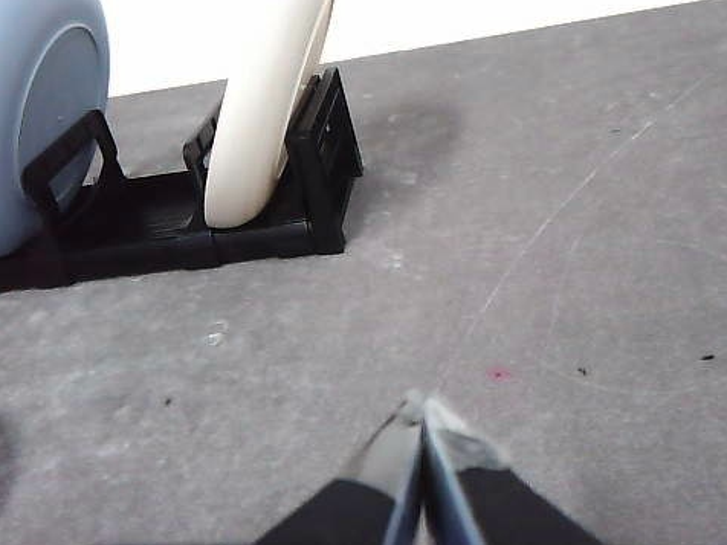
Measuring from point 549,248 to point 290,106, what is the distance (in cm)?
16.0

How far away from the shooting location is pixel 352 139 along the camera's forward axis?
0.508 meters

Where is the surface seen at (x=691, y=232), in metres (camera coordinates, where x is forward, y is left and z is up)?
(0.358, -0.176, 0.021)

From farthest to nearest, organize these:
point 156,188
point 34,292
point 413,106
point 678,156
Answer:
point 413,106 > point 156,188 > point 34,292 > point 678,156

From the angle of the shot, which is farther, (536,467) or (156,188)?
(156,188)

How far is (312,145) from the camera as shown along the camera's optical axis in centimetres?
39.2

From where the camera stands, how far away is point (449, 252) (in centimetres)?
39.6

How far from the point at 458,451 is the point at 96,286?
393 millimetres

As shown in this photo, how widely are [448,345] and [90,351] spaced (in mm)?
199

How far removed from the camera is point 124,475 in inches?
12.05

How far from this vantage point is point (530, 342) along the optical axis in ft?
1.036

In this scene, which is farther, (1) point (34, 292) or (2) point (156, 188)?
(2) point (156, 188)

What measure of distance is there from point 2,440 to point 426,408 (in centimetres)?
29.2

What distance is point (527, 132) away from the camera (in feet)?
1.676

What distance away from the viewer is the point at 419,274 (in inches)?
15.15

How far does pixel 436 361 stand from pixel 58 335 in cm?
22.6

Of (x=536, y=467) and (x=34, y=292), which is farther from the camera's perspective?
(x=34, y=292)

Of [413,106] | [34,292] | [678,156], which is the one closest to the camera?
[678,156]

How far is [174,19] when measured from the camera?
2.472ft

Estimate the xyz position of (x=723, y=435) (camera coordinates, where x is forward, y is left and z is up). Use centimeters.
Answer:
(24.8, -13.5, -6.1)

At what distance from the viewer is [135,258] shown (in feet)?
1.455

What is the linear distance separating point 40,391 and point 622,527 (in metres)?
0.292

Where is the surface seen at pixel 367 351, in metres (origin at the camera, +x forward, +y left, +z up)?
(0.338, -0.002, -0.039)
